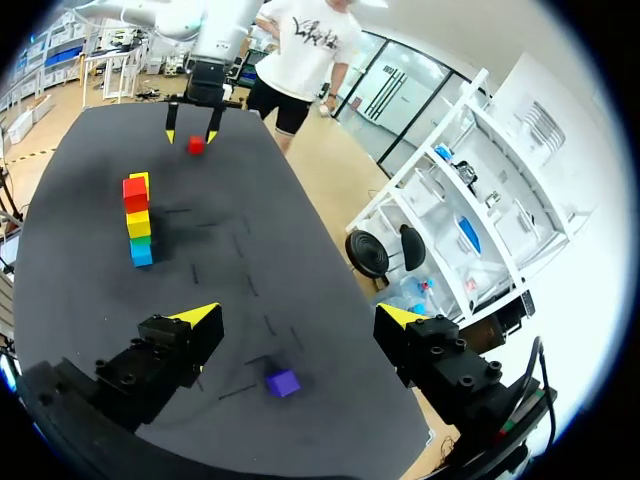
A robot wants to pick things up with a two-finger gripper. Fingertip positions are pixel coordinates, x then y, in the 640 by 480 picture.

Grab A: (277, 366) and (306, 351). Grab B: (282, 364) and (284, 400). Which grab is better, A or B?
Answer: B

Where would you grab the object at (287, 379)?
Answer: [[264, 391], [295, 375]]

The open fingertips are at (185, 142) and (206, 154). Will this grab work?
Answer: Yes

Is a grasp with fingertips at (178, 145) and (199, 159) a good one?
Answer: No

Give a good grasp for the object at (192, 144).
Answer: [[185, 146], [206, 149]]

